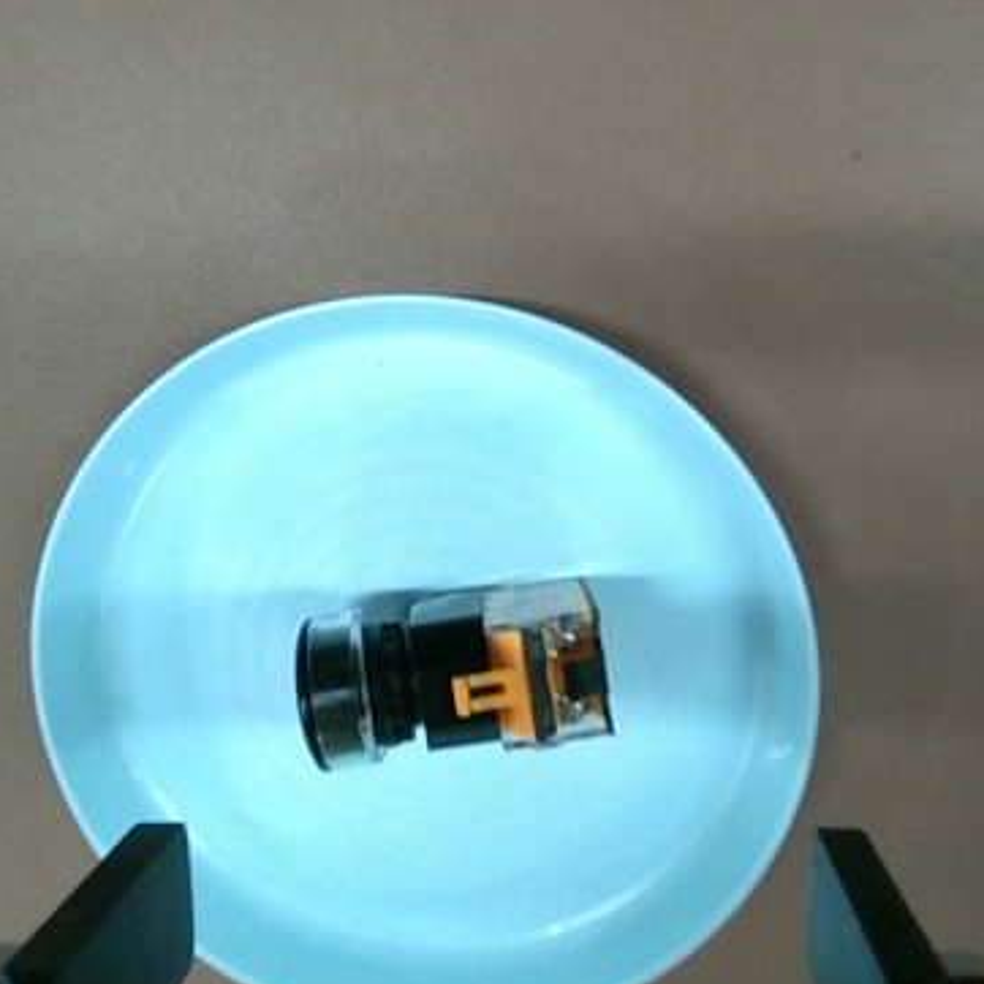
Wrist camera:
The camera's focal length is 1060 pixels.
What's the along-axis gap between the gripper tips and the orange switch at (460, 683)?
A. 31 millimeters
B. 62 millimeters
B. 62 millimeters
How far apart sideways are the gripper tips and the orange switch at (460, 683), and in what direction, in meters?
0.012 meters to the left
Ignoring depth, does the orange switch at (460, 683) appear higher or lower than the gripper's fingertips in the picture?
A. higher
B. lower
A. higher
